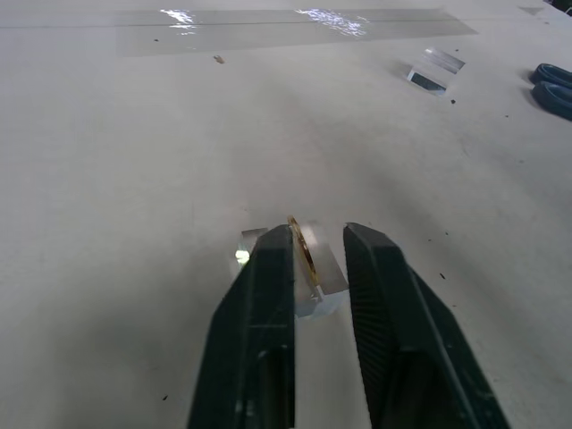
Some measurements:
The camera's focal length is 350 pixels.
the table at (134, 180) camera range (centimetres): 14
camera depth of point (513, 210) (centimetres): 18
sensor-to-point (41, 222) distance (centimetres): 12
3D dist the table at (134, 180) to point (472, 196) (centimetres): 16
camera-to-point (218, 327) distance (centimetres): 7
